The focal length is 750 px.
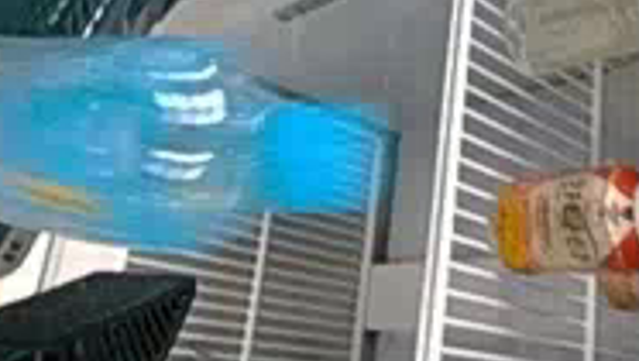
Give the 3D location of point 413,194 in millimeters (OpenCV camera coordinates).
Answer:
(128, 18, 990)

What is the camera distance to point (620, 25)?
1.468 ft

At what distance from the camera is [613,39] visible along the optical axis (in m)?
0.456

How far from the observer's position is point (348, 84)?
89.7 cm

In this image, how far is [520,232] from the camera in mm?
458

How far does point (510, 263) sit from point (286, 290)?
0.477 m

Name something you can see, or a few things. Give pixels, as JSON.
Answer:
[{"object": "blue-capped bottle", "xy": [77, 139]}]

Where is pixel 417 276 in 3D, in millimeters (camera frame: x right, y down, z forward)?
(123, 118, 922)

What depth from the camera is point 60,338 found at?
14.7 cm

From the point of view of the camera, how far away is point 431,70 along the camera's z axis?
0.821 metres

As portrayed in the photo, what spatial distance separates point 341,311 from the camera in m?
0.970

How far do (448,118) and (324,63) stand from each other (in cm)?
39.6

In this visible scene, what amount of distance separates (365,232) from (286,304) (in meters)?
0.154

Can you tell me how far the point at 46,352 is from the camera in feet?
0.472
